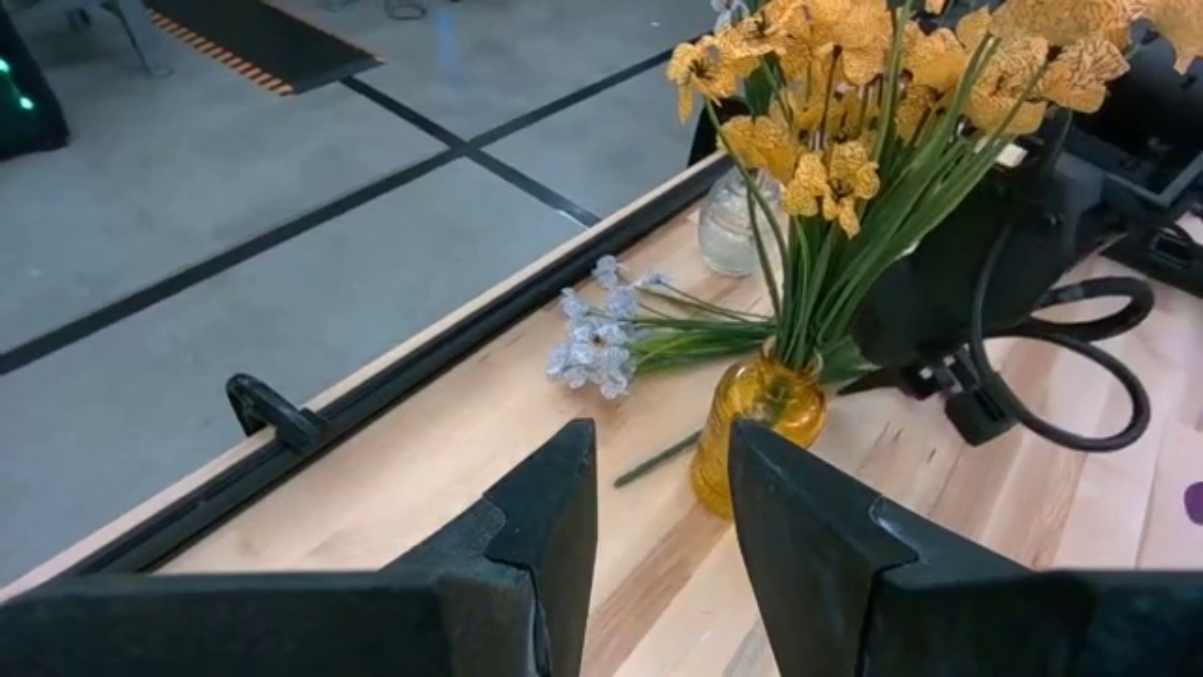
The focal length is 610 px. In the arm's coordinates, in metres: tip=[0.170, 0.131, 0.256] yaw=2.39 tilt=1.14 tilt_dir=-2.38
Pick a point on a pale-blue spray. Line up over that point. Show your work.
Pale-blue spray: pixel (602, 339)
Going straight down, the gripper lands: below the picture
Error right in the picture ≈ 0.008 m
Error up in the picture ≈ 0.230 m
Picture right, in the arm's axes = (cos(yaw), sin(yaw)) = (cos(2.39), sin(2.39)) = (-0.731, 0.683)
Picture up, in the arm's axes = (-sin(yaw), cos(yaw)) = (-0.683, -0.731)
Move = error right × picture right + error up × picture up = 0.008 × (-0.731, 0.683) + 0.230 × (-0.683, -0.731) = (-0.163, -0.163) m
Goal = tip + move = (0.170, 0.131) + (-0.163, -0.163) = (0.007, -0.032) m
Length of the move = √((-0.163)² + (-0.163)²) = 0.231 m
Lined up already (within 0.02 m)? 0.231 ≥ 0.02, so no
